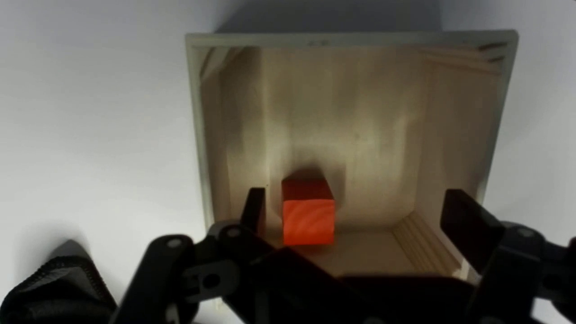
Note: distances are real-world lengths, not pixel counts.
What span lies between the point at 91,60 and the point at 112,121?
0.034 meters

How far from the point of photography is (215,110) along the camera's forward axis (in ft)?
0.566

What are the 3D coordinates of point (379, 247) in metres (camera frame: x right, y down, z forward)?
(0.058, 0.055, 0.217)

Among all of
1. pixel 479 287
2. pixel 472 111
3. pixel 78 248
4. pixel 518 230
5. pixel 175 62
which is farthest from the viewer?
pixel 78 248

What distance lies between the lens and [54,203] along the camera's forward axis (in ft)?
0.677

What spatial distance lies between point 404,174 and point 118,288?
21.3 centimetres

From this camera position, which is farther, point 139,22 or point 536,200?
point 536,200

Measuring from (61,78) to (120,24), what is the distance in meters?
0.045

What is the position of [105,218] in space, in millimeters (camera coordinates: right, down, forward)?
(-119, 35, 213)

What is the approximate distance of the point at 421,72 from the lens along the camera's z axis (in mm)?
195

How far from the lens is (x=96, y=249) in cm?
22.1

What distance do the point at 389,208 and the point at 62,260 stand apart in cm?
21.1

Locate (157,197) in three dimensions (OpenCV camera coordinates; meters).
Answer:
(-0.085, 0.022, 0.211)

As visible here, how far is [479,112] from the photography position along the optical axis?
154 mm

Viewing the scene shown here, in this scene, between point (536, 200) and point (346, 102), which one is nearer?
point (346, 102)

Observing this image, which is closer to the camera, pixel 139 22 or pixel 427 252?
pixel 139 22

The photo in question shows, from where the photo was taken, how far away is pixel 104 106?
188 millimetres

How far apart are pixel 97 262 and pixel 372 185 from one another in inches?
7.57

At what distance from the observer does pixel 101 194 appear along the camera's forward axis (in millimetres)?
207

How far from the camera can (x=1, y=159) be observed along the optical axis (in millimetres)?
194

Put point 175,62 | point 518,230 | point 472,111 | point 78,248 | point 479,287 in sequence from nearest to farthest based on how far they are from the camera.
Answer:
point 479,287 < point 518,230 < point 472,111 < point 175,62 < point 78,248

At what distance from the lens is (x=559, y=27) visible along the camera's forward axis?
0.191 metres

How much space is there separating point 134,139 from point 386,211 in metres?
0.168
